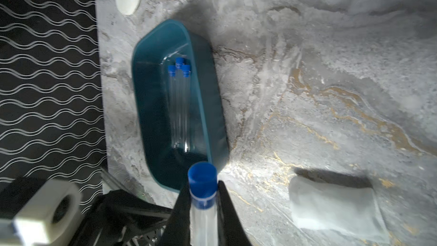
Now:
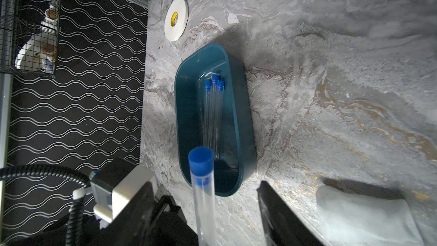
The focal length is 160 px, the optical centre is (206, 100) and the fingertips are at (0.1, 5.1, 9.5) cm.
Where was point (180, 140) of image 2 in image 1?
[143, 133]
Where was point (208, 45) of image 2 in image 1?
[166, 22]
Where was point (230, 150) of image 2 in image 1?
[201, 141]
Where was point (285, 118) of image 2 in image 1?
[257, 106]
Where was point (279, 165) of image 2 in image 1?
[252, 156]
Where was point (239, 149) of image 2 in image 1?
[207, 144]
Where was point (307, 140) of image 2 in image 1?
[279, 130]
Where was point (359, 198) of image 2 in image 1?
[328, 187]
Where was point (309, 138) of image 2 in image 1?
[282, 127]
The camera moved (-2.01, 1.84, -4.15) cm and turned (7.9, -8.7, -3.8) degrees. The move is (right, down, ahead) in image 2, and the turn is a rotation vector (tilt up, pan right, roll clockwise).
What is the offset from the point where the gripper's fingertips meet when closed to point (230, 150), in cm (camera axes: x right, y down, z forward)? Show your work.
Match in image 1: (201, 141)
Lens distortion: small, but non-square pixels can throw off triangulation
Estimated depth ≈ 32.7 cm
Right of the camera ≈ 4.8 cm
Down from the camera ≈ 9.5 cm
From the fingertips = (right, down, depth) - fingertips = (4.8, 9.5, 32.7) - (0.1, 5.1, 9.5) = (4.7, 4.4, 23.2) cm
Between the fingers? no
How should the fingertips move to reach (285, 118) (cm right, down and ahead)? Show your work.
Match in image 1: (257, 106)
Lens distortion: small, but non-square pixels can throw off triangulation
Estimated depth ≈ 25.0 cm
Right of the camera ≈ 12.4 cm
Down from the camera ≈ 2.6 cm
From the fingertips = (right, down, depth) - fingertips = (12.4, 2.6, 25.0) - (0.1, 5.1, 9.5) = (12.3, -2.5, 15.5) cm
Between the fingers? no
